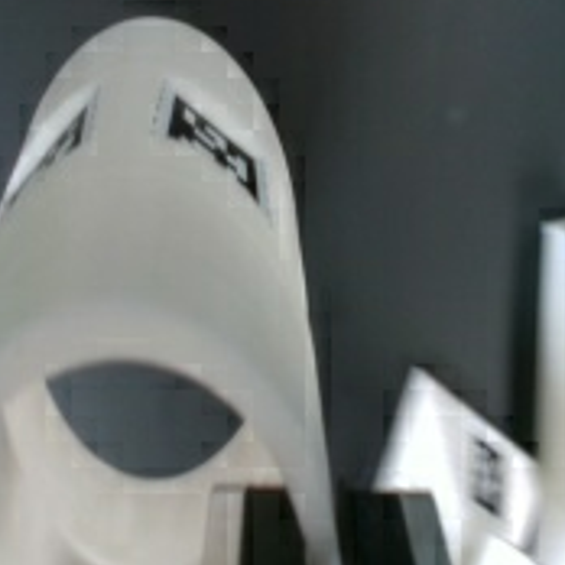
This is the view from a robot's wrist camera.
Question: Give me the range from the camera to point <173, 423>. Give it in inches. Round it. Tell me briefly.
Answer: The depth of point <173, 423> is 10 inches.

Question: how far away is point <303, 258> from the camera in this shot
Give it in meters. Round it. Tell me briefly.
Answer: The camera is separated from point <303, 258> by 0.26 meters.

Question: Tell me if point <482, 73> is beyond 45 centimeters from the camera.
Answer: no

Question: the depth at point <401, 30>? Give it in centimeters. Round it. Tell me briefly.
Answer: The estimated depth of point <401, 30> from the camera is 25 centimeters.

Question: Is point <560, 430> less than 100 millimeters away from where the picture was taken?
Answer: no

